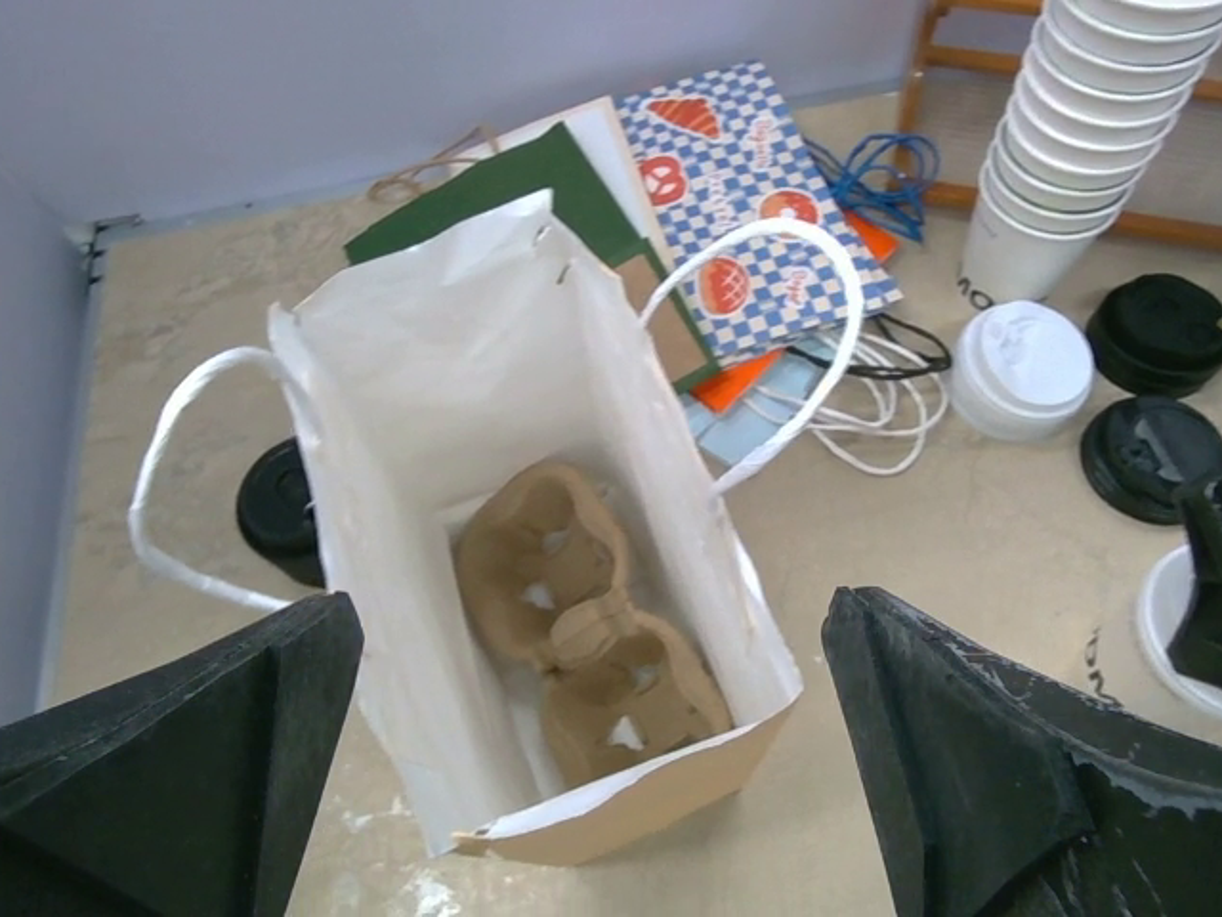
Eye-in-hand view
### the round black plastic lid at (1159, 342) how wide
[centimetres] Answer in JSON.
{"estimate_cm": 8.7}

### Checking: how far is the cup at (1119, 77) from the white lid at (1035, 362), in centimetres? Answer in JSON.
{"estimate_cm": 18.1}

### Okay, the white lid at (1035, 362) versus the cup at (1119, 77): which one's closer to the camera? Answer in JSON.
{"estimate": "cup"}

